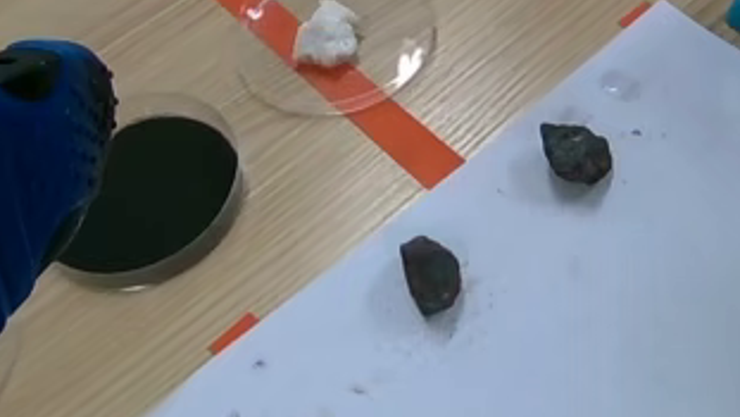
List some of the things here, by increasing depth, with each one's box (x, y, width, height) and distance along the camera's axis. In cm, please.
black rock: [400, 236, 62, 81], 32.9 cm
black rock: [540, 124, 72, 62], 35.3 cm
petri dish with black powder: [57, 95, 188, 193], 38.2 cm

